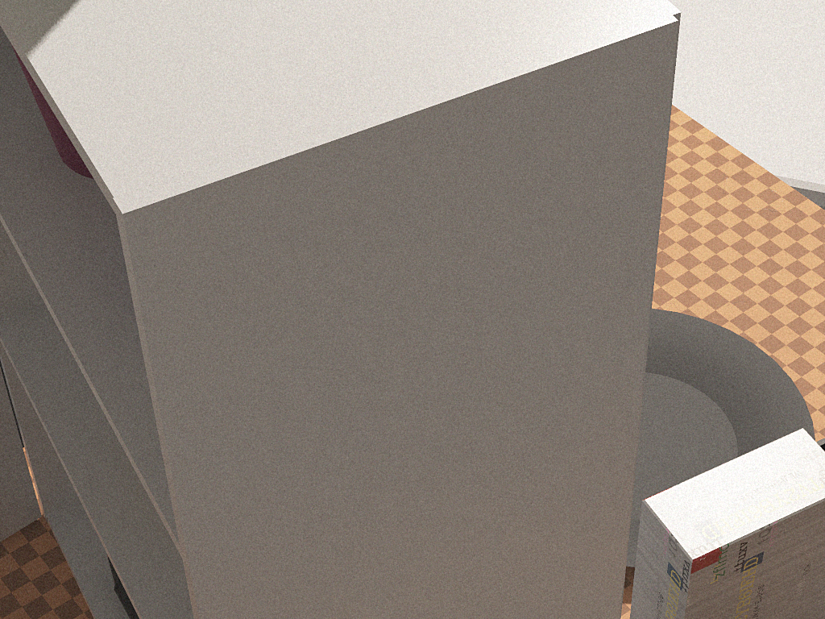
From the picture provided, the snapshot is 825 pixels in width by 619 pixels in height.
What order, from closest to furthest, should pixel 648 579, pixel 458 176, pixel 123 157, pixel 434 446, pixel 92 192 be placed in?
pixel 123 157, pixel 458 176, pixel 434 446, pixel 92 192, pixel 648 579

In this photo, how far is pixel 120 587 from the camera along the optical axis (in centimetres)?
93.3

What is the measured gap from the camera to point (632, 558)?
3.096 feet

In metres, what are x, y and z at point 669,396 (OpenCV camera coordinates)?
(0.152, 0.052, 1.040)

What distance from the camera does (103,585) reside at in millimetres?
950

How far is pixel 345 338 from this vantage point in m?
0.542

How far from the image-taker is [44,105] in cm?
69.2

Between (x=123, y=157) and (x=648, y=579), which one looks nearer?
(x=123, y=157)

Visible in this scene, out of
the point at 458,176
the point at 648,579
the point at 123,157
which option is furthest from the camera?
the point at 648,579

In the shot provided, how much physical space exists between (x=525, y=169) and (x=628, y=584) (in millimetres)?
467

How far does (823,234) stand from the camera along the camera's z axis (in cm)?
114.2

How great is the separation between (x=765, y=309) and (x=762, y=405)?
0.091 metres

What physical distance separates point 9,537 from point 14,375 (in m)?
0.122

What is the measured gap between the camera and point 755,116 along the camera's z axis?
198.7cm

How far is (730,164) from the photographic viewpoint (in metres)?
1.194

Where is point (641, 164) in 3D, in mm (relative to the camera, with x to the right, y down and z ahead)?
(72, -46, 556)

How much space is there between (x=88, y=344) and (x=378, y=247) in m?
0.170

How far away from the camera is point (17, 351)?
33.94 inches

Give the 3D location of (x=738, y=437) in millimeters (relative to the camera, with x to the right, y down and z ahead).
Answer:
(188, 74, 1016)

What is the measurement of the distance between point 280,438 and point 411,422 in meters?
0.049

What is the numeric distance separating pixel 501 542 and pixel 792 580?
20.1 centimetres

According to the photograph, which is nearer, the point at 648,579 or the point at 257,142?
the point at 257,142

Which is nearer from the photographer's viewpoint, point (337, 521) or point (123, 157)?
point (123, 157)
